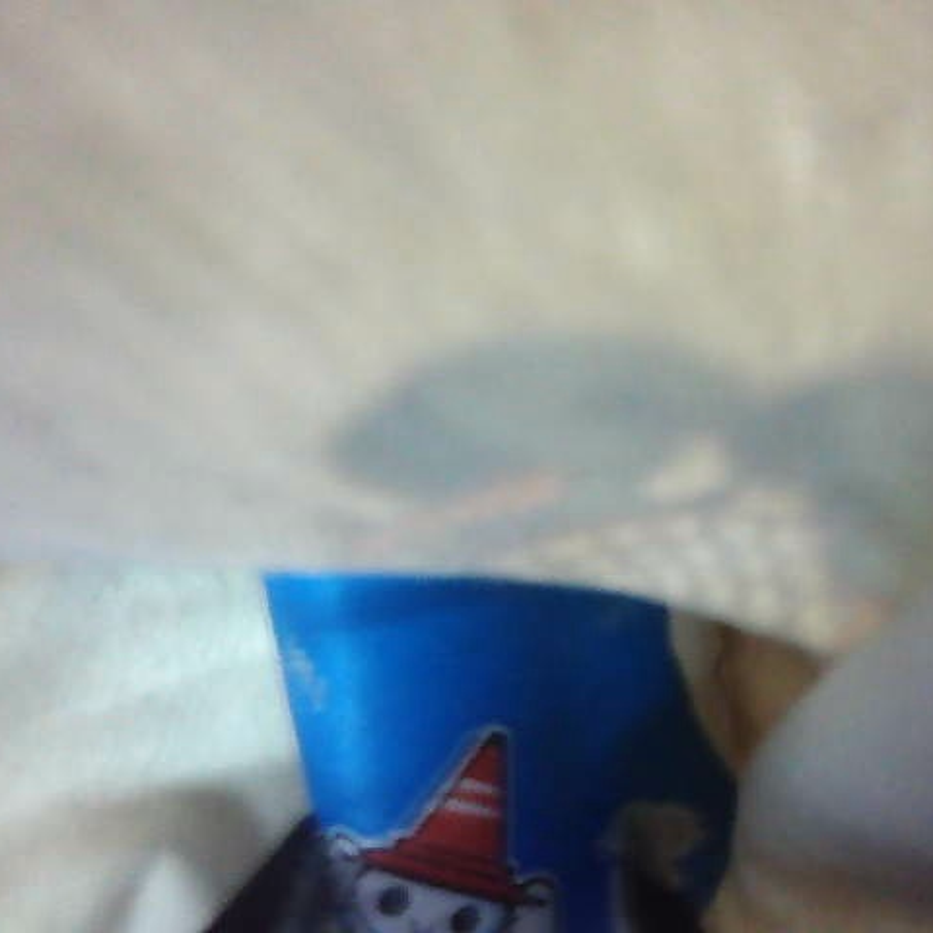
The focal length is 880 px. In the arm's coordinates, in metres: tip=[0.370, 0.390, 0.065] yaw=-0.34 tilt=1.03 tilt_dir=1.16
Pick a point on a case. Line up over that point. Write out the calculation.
Case: pixel (481, 760)
Going straight down, the gripper lands at: (466, 807)
Offset right in the image ≈ 0.001 m
Offset up in the image ≈ 0.004 m
Image right, in the arm's axes = (cos(yaw), sin(yaw)) = (cos(-0.34), sin(-0.34)) = (0.943, -0.333)
Image up, in the arm's axes = (-sin(yaw), cos(yaw)) = (0.333, 0.943)
Move = offset right × image right + offset up × image up = 0.001 × (0.943, -0.333) + 0.004 × (0.333, 0.943) = (0.002, 0.003) m
Goal = tip + move = (0.370, 0.390) + (0.002, 0.003) = (0.372, 0.393) m
Distance to move = √(0.002² + 0.003²) = 0.004 m
Lined up to begin with (within 0.02 m)? 0.004 < 0.02, so yes
